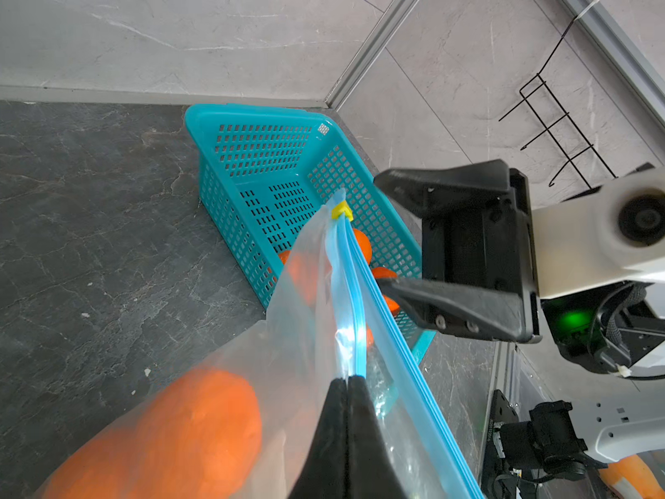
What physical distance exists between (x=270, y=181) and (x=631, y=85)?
0.64 m

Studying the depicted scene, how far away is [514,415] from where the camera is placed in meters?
0.56

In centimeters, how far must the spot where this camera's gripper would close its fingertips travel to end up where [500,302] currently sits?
9.3

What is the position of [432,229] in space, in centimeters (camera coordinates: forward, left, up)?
(19.2, -7.1, 1.4)

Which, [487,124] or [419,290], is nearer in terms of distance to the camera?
[419,290]

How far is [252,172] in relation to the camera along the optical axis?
16.76 inches

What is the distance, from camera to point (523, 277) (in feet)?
0.47

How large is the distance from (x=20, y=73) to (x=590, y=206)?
52.4cm

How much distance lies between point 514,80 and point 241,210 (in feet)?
2.03

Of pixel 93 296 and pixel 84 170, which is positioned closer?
pixel 93 296

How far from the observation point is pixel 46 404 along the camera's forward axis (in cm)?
22.0

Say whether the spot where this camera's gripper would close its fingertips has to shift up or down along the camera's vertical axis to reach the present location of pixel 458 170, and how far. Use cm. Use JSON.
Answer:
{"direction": "up", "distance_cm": 9.0}

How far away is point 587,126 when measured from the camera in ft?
1.68

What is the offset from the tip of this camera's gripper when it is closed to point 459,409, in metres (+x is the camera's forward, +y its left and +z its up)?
(0.388, -0.217, -0.214)

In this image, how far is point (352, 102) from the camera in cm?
76.5

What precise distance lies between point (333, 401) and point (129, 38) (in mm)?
464

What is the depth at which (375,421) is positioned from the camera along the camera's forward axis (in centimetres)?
7.5

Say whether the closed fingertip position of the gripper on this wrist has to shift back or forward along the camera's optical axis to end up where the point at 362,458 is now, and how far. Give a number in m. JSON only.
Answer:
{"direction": "back", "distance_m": 0.033}

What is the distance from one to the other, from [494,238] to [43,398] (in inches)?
12.98

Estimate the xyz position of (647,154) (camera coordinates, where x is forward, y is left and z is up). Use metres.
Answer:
(0.477, -0.584, 0.165)

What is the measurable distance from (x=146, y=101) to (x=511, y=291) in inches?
18.88

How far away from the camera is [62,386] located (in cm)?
22.9

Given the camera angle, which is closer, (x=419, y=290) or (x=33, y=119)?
(x=419, y=290)

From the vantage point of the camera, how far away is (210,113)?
1.000ft

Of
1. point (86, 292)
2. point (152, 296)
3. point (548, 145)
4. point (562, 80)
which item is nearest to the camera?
point (86, 292)

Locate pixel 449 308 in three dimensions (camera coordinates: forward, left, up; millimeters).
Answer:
(141, -60, -28)

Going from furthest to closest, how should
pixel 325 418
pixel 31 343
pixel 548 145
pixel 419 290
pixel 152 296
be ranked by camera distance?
pixel 548 145 > pixel 152 296 > pixel 31 343 > pixel 419 290 > pixel 325 418
